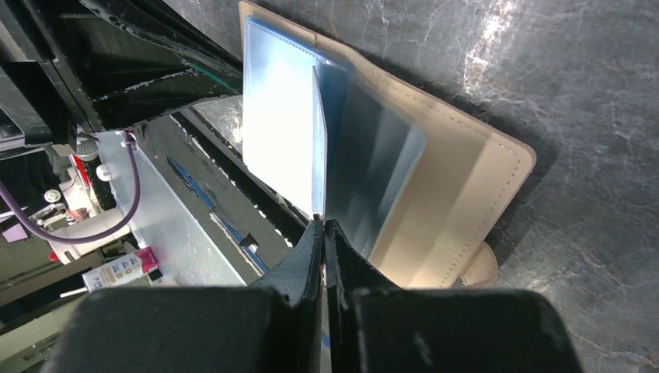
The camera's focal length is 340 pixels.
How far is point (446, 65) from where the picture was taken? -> About 11.2 cm
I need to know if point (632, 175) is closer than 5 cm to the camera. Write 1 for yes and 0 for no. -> 0
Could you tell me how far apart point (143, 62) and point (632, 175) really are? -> About 19.3 cm
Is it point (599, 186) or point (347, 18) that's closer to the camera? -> Point (599, 186)
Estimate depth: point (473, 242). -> About 12.2 cm
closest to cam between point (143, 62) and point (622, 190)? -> Point (622, 190)
